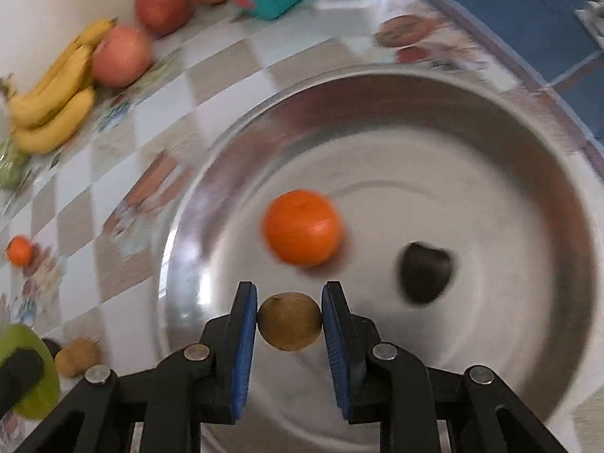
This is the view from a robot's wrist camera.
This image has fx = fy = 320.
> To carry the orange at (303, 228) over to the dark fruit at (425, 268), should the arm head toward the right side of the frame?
yes
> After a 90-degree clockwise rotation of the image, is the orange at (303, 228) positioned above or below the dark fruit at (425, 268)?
above
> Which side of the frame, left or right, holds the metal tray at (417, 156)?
right
